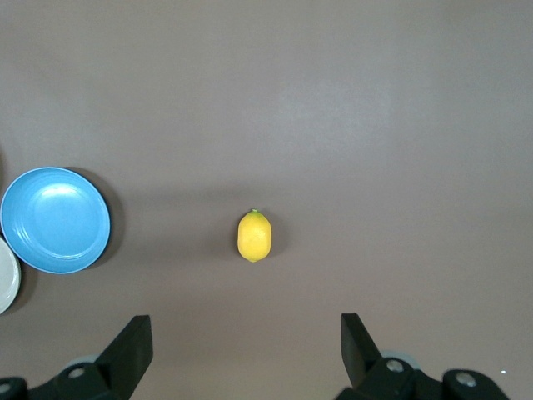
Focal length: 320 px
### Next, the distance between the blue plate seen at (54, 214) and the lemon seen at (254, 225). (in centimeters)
37.4 centimeters

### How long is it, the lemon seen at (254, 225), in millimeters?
92 millimeters

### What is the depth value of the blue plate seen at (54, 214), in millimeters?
590 millimeters

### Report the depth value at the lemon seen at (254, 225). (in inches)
21.7 inches

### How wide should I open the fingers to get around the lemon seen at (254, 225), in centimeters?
5.6 centimeters

